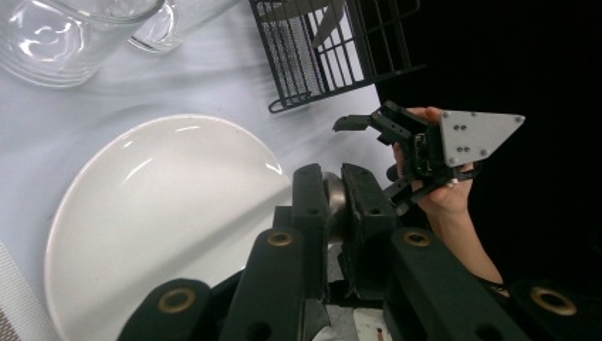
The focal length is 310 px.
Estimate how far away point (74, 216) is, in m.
0.18
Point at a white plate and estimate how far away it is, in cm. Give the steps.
Pixel: (172, 198)
Endpoints: (44, 277), (271, 153)
Size in pixels = √((271 - 44)² + (277 - 153)²) = 259 px
Real size ≈ 18.5 cm
Depth = focal length · real size / size in pixels = 310 · 18.5 / 259 = 22.1 cm
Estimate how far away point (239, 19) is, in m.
0.31
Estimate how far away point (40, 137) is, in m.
0.19
